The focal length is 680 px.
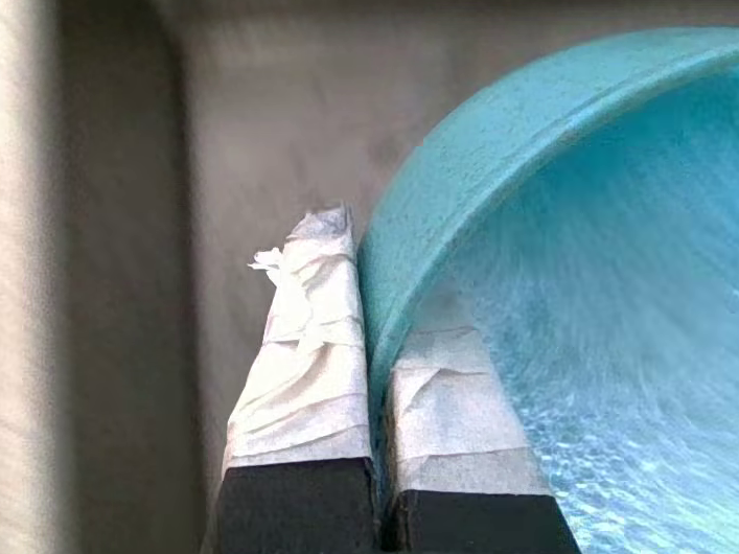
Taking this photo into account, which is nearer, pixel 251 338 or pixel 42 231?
pixel 42 231

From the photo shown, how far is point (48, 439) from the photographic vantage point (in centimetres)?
18.6

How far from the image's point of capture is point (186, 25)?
0.384m

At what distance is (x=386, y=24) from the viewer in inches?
16.33

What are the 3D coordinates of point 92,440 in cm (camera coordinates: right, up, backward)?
(-9.0, -5.3, -21.2)

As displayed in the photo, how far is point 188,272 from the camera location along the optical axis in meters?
0.384

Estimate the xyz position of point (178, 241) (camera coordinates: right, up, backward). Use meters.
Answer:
(-0.106, 0.020, -0.363)

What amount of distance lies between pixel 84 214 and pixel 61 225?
2.3 cm

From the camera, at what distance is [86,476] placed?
0.203 m

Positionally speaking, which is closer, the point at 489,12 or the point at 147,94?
the point at 147,94

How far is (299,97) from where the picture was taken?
16.55 inches

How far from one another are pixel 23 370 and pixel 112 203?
0.087 m

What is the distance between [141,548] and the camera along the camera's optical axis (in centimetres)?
25.4

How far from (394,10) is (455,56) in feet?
0.173

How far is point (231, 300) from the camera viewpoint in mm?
407

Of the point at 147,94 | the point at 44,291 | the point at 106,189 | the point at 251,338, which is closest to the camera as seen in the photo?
the point at 44,291

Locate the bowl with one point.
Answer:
[666, 297]

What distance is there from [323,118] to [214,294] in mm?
128
